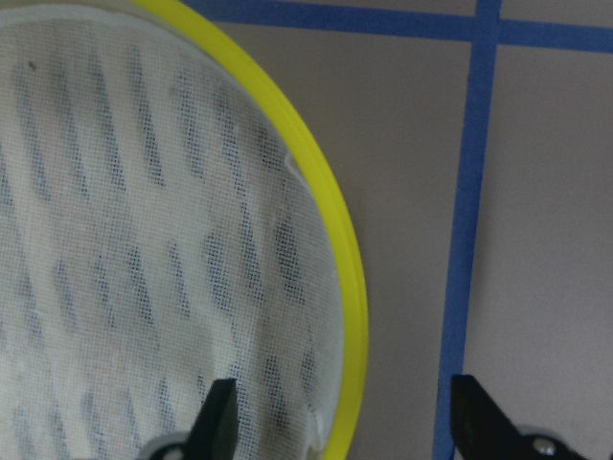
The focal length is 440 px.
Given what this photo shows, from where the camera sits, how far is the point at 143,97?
0.531ft

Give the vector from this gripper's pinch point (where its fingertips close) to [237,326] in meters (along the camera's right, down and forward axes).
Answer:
(-0.040, -0.022, 0.010)

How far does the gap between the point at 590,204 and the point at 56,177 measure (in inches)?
8.26

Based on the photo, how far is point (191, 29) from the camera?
138 millimetres

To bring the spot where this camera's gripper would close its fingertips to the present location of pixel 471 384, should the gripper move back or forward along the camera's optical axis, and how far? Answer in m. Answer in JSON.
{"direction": "back", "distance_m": 0.019}

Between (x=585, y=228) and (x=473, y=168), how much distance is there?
52 millimetres

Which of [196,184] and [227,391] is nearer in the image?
[227,391]

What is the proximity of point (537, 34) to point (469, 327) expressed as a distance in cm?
12.0

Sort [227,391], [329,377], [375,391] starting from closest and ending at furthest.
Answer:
[227,391] → [329,377] → [375,391]

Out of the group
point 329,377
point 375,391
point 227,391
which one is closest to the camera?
point 227,391

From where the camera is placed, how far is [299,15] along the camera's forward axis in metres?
0.175

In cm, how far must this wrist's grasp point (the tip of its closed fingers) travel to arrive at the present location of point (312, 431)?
2.1

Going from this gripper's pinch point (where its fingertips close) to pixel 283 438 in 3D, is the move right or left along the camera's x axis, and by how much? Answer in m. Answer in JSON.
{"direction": "left", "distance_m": 0.022}

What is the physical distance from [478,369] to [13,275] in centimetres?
19.0

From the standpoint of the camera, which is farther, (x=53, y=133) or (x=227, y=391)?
(x=53, y=133)

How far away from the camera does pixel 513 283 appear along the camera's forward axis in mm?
182

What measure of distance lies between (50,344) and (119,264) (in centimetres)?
4.3

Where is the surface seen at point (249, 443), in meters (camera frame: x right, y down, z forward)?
(-0.025, 0.085, 0.175)

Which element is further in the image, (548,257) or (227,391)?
(548,257)

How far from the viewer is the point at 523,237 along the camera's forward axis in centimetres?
18.0

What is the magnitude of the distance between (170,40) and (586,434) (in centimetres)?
22.8

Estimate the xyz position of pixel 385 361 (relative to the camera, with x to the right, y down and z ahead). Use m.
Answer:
(0.031, 0.057, 0.186)

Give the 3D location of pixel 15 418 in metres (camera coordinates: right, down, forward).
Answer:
(-0.118, 0.076, 0.175)

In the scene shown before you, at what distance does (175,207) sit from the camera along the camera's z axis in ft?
0.548

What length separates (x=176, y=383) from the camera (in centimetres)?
17.2

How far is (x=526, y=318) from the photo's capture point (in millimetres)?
183

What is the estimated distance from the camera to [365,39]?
6.91 inches
